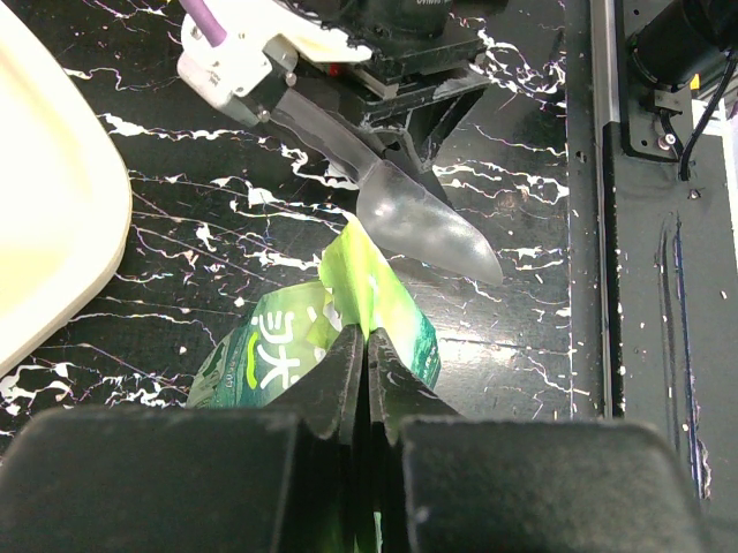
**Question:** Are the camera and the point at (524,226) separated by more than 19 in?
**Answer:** No.

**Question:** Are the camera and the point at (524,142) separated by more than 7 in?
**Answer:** Yes.

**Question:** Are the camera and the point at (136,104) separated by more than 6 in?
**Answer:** Yes.

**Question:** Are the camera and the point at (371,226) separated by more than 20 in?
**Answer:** No.

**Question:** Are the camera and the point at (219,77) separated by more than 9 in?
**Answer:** No.

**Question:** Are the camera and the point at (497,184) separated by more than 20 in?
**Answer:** No.

